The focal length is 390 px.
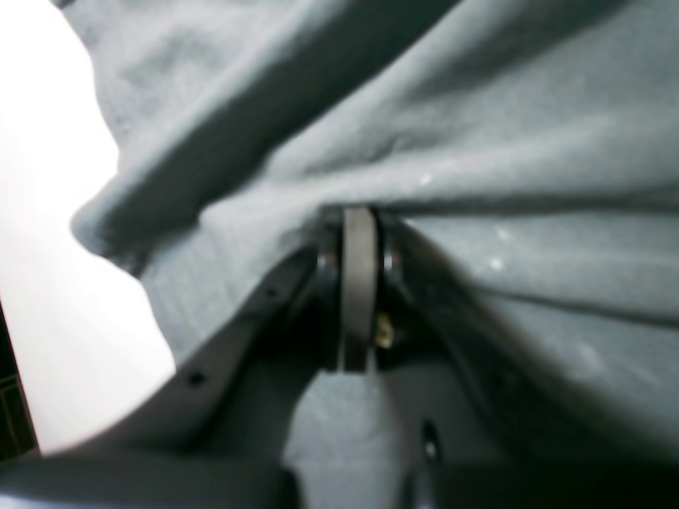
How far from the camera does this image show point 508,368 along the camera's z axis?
0.207 ft

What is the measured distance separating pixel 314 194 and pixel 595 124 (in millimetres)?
76

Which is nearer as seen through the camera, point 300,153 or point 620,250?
point 620,250

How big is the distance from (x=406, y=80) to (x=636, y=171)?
0.06 m

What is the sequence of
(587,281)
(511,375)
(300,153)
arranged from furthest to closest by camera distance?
(300,153)
(587,281)
(511,375)

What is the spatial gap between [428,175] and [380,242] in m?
0.02

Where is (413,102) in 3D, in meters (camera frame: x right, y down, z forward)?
(0.020, -0.041, 0.103)

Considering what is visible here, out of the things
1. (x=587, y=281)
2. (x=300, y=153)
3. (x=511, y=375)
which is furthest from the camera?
(x=300, y=153)

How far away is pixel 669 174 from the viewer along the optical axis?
75mm

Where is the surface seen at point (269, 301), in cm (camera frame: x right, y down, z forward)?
(-1.5, 1.0, 8.4)

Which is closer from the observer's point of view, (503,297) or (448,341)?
(448,341)

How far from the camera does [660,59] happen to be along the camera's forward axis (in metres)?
0.08

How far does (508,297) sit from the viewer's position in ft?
0.32

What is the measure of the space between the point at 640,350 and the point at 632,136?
4.8cm

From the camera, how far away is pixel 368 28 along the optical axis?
106mm

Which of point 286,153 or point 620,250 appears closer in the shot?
point 620,250

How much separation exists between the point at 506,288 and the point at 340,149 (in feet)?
0.20

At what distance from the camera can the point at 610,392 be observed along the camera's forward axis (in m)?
0.09

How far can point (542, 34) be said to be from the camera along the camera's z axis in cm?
8.6

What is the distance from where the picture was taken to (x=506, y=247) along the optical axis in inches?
3.73

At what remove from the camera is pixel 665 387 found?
8.3 cm

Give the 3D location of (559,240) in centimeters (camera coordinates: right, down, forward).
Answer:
(5.2, -0.3, 8.9)

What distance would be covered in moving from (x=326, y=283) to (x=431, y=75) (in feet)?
0.20
